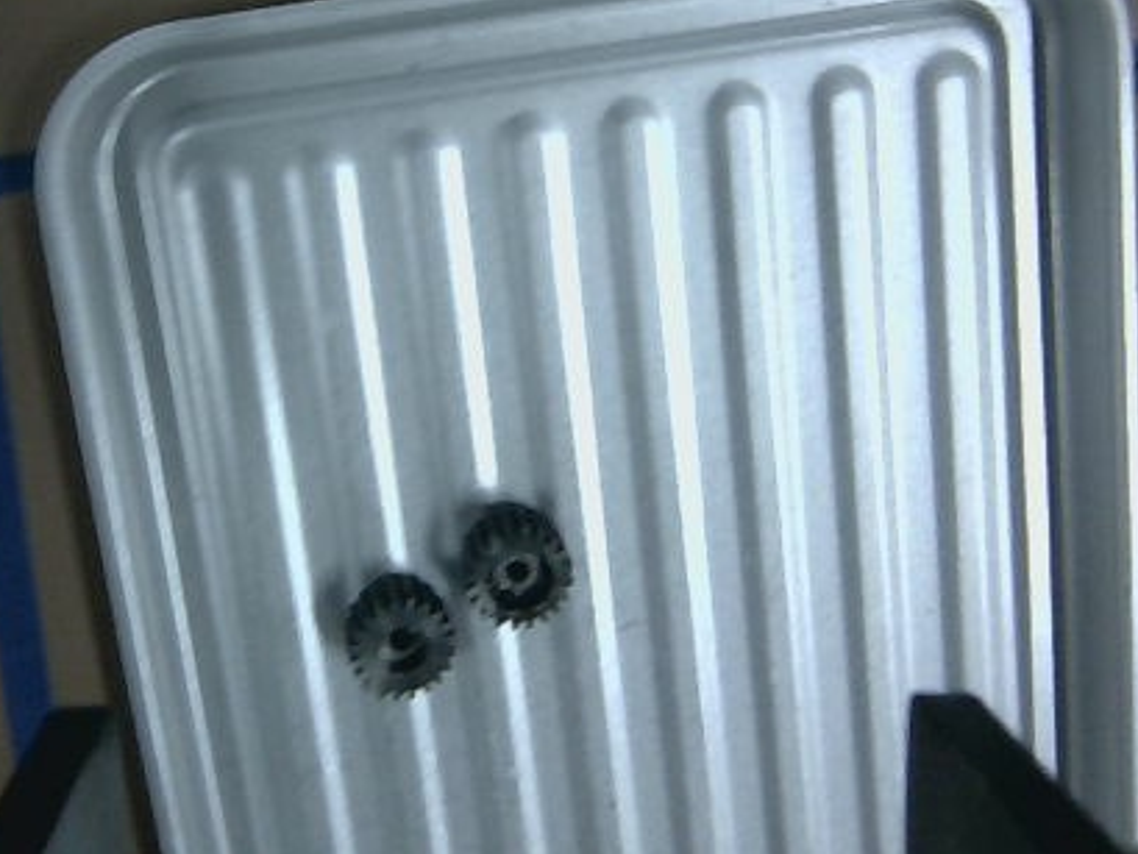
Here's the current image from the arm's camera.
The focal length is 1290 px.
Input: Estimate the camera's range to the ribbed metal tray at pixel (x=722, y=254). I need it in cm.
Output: 25.6 cm
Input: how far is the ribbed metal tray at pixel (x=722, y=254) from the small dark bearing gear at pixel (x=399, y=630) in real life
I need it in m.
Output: 0.100 m
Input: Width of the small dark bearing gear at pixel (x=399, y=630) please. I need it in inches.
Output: 0.8 in
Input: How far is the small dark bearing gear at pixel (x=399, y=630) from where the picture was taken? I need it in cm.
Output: 26.2 cm
